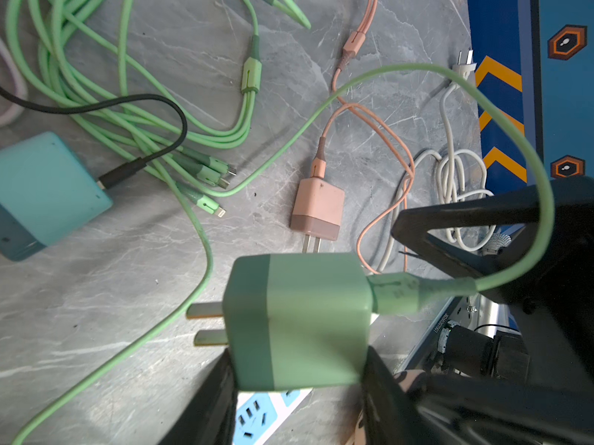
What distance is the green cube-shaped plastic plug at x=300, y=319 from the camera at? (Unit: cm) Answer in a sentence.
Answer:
The green cube-shaped plastic plug at x=300, y=319 lies at roughly 7.4 centimeters from the camera.
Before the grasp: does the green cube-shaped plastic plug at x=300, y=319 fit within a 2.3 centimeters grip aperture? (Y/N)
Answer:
N
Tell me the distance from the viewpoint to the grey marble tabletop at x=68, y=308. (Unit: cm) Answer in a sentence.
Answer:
The distance between the lens and the grey marble tabletop at x=68, y=308 is 14.1 centimeters.
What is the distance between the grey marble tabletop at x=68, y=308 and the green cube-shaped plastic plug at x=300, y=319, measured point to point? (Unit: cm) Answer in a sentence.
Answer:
The 3D distance between the grey marble tabletop at x=68, y=308 and the green cube-shaped plastic plug at x=300, y=319 comes to 14.8 centimeters.
